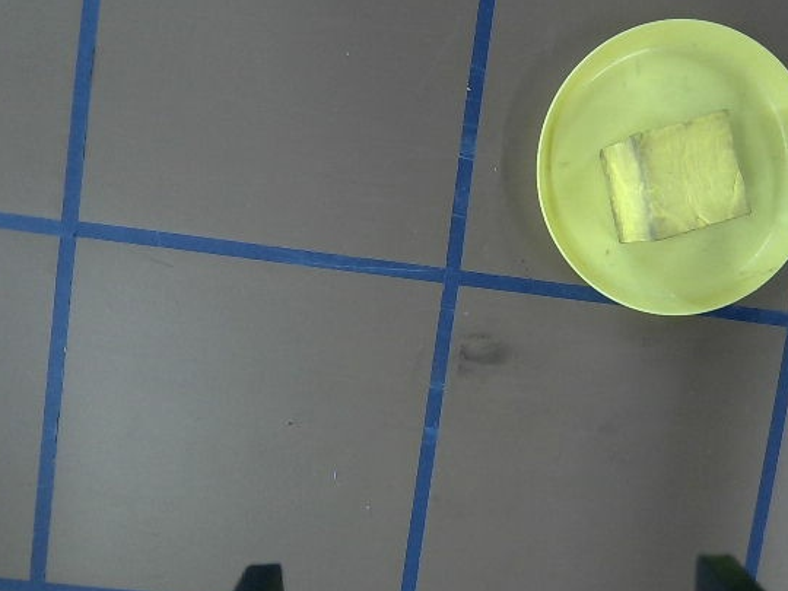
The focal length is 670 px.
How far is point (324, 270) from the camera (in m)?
0.435
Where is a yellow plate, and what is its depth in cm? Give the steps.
Pixel: (666, 72)
Edges: (678, 19), (678, 313)
Apparent size = 313 - 19 = 294 px
Real size ~ 18.3 cm
Depth = focal length * real size / apparent size = 670 * 18.3 / 294 = 41.7 cm
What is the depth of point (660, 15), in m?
0.432
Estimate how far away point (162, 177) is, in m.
0.422
